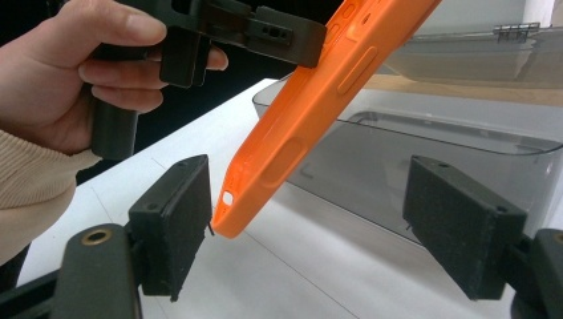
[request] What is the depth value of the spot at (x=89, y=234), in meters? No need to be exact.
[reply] 0.06m
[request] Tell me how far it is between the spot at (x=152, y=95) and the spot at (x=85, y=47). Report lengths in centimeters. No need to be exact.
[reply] 4cm
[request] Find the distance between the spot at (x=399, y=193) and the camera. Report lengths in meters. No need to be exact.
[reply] 0.20m
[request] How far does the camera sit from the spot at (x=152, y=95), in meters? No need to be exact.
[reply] 0.18m
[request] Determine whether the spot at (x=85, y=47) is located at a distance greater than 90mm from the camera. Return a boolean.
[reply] true
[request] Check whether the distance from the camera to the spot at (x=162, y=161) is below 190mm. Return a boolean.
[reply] false
